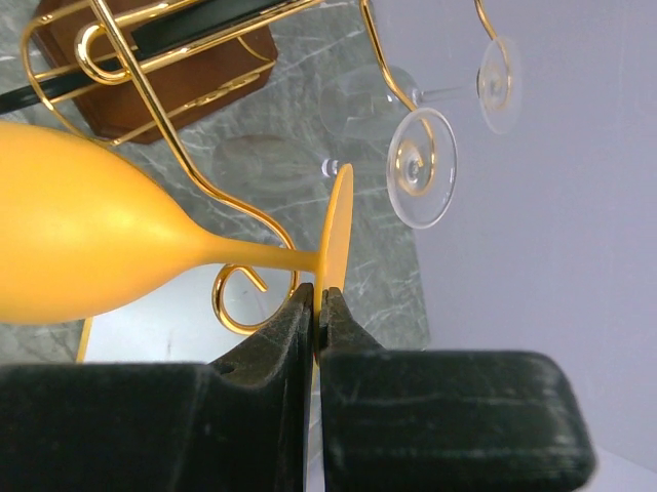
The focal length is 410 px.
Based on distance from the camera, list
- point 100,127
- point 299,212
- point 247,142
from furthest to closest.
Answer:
point 299,212 → point 247,142 → point 100,127

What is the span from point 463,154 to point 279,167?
0.838ft

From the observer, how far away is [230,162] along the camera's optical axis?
0.449 meters

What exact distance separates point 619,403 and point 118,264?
2.084ft

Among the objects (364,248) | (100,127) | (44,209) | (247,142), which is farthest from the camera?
(364,248)

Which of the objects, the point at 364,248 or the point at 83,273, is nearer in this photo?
the point at 83,273

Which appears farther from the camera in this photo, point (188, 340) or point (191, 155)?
point (191, 155)

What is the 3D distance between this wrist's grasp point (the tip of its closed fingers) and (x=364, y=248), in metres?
0.474

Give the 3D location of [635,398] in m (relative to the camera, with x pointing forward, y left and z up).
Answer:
(0.515, -0.387, -0.200)

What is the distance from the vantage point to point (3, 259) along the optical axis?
128 mm

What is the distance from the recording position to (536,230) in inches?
20.79

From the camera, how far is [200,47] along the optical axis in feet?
0.490

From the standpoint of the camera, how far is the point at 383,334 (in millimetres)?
686

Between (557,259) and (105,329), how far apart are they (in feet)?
1.720

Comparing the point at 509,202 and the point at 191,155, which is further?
the point at 509,202

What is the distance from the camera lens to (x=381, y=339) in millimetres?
686

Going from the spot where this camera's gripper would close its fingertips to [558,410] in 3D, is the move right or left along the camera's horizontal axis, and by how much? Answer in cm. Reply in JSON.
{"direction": "right", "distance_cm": 2.1}

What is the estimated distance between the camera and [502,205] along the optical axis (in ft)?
1.800

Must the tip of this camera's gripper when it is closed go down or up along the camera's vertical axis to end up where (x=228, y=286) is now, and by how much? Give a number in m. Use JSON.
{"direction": "down", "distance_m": 0.023}

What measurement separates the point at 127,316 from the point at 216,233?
0.130 m

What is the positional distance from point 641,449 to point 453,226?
391 mm

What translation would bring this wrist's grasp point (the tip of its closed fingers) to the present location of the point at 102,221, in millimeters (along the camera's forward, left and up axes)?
(-11, 78, 24)

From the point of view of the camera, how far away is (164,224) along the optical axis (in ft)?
0.487

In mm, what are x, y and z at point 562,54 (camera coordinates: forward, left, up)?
(421, -238, 199)

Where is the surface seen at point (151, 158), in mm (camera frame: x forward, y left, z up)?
(392, 181, 83)

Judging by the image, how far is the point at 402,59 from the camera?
0.562 meters

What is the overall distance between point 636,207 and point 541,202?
0.332 ft
